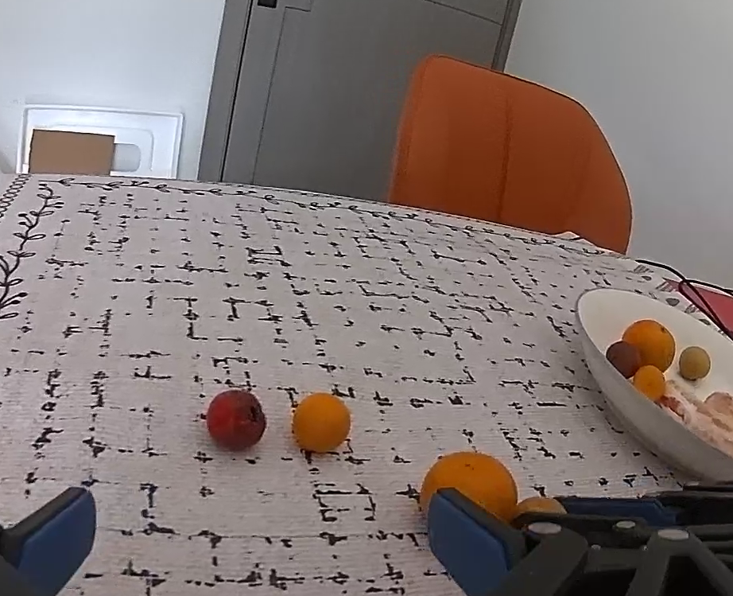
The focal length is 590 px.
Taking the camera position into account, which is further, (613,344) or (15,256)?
(613,344)

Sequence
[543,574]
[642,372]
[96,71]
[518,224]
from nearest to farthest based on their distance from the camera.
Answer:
[543,574] < [642,372] < [518,224] < [96,71]

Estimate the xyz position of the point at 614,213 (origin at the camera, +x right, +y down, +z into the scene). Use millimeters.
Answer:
(420, -146, 928)

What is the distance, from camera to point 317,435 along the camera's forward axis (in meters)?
0.24

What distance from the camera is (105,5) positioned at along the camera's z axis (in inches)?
53.60

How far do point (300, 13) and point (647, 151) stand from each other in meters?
0.99

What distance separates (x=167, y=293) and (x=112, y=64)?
1.42 metres

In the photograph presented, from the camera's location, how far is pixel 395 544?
0.21m

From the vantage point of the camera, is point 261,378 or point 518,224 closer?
point 261,378

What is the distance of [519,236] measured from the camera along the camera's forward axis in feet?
1.99

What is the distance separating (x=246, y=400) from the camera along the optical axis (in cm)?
22.9

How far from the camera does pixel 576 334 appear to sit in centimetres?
42.8

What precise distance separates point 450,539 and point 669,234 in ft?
4.16

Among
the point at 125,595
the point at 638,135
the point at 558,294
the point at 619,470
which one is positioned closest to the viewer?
the point at 125,595

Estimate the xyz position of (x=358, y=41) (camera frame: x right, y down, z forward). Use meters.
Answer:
(-0.002, -0.749, 1.624)

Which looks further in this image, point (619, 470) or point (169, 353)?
point (619, 470)

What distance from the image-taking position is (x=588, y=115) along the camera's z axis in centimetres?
95.5

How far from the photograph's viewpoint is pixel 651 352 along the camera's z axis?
37.6 cm

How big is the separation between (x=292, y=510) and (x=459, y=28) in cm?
176.9

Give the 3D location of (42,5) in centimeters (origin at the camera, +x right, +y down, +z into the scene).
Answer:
(-83.5, -82.9, 129.8)

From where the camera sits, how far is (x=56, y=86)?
141.9 centimetres

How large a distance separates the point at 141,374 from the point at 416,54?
1.66 metres

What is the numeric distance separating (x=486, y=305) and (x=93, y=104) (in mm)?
1461
